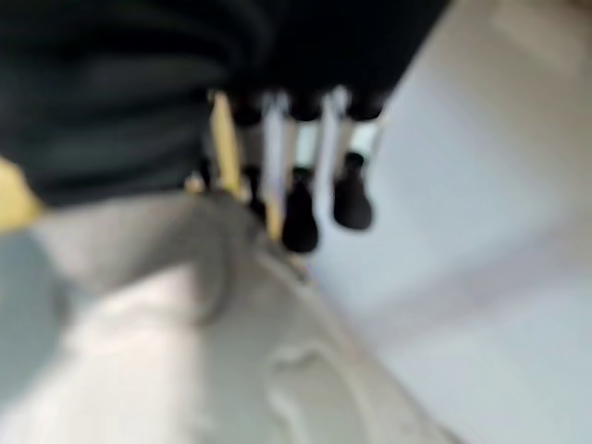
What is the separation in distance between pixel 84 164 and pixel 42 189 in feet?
0.05

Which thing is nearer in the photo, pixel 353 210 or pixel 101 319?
pixel 101 319

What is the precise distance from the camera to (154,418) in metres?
0.05

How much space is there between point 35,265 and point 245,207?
59 mm

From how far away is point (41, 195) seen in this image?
0.07 metres

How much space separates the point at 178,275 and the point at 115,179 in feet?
0.09

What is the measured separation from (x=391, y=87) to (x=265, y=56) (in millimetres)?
35

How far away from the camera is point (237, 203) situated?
8.1cm

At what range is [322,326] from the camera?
0.227ft

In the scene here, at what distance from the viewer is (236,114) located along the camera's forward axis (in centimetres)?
7.7

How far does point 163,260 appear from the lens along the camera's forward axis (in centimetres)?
6.8

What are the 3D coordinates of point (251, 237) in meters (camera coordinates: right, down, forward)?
(-0.008, 0.000, 0.077)

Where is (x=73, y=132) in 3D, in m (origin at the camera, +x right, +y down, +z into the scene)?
(-0.042, -0.021, 0.059)

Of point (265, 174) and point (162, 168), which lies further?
point (265, 174)

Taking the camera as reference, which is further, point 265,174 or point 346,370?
point 265,174

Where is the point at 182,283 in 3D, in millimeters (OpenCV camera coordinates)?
(-22, 11, 66)

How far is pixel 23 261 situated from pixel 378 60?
4.25 inches

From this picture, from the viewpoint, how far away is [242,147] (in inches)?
3.41

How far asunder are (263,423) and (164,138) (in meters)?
0.07

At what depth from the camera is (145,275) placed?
0.07m

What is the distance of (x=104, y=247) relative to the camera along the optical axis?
0.07m
